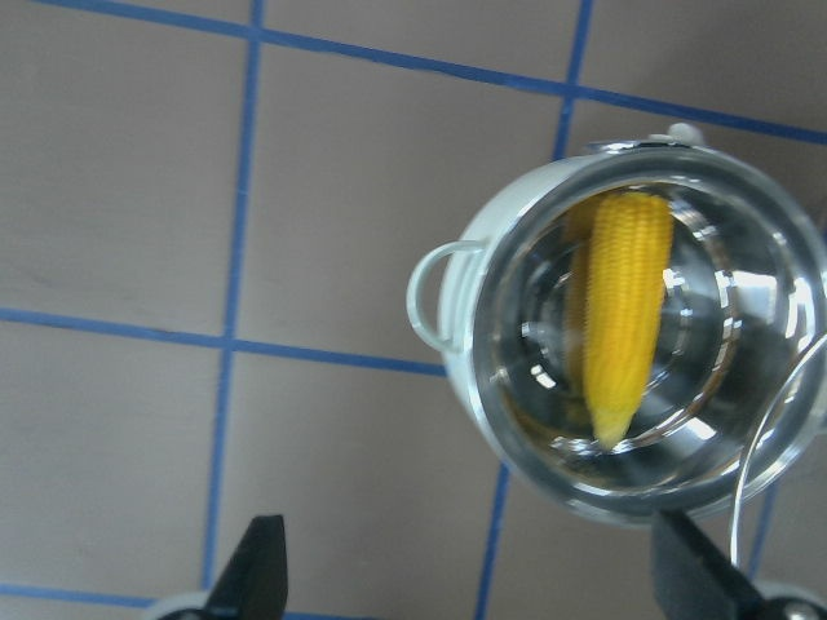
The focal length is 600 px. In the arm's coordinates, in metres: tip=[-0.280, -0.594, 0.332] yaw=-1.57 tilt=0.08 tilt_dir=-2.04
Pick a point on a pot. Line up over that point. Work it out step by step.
Pot: pixel (744, 278)
Going straight down, the gripper lands at: (403, 326)
Offset right in the picture ≈ 0.229 m
Offset up in the picture ≈ 0.042 m
Picture right, in the arm's axes = (cos(yaw), sin(yaw)) = (cos(-1.57), sin(-1.57)) = (0.001, -1.000)
Picture up, in the arm's axes = (-sin(yaw), cos(yaw)) = (1.000, 0.001)
Move = offset right × picture right + offset up × picture up = 0.229 × (0.001, -1.000) + 0.042 × (1.000, 0.001) = (0.042, -0.229) m
New position = tip + move = (-0.280, -0.594) + (0.042, -0.229) = (-0.238, -0.823) m
Length of the move = √(0.042² + (-0.229)²) = 0.233 m
Lined up to begin with (within 0.02 m)? 0.233 ≥ 0.02, so no
